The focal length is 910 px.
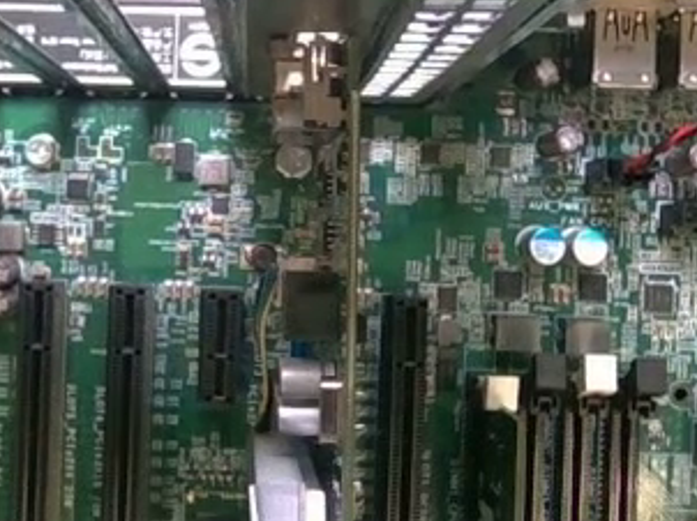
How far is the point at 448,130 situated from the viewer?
21.3cm

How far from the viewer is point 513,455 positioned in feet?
0.62

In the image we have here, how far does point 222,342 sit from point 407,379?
0.137 feet

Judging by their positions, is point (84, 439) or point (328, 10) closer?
point (328, 10)

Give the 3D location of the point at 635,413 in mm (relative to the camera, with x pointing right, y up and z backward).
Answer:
(62, -33, -211)

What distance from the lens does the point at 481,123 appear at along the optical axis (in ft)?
0.70

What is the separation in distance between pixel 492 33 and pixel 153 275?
10.4cm

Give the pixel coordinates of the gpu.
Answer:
[291, 480]

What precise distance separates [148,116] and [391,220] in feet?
0.20

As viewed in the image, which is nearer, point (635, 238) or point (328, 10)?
point (328, 10)

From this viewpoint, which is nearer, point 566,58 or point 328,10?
point 328,10

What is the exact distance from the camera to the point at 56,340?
20.3 centimetres

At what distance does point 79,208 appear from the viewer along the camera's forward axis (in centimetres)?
20.6

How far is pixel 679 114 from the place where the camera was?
21.6cm

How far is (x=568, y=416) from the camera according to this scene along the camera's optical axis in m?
0.21

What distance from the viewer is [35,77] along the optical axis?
7.47 inches

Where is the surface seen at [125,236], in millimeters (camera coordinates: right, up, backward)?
(-52, 6, -207)

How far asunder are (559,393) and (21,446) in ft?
0.39
